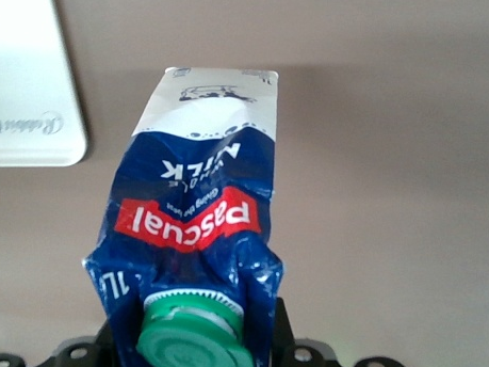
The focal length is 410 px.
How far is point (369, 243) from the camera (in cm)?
48.3
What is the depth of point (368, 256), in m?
0.49
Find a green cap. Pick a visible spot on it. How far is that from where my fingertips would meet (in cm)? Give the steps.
Where the fingertips would meet: pixel (204, 320), depth ≈ 16.4 cm
Green cap: pixel (190, 339), depth ≈ 11.6 cm
Forward = object depth - fingertip depth = 11.6 - 16.4 = -4.8 cm
Right of the fingertips ≈ -0.1 cm
Down from the fingertips ≈ -1.2 cm
Distance = √(forward² + right² + down²) = √((-4.8)² + (-0.1)² + (-1.2)²) = 4.9 cm
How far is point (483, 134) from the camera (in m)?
0.40
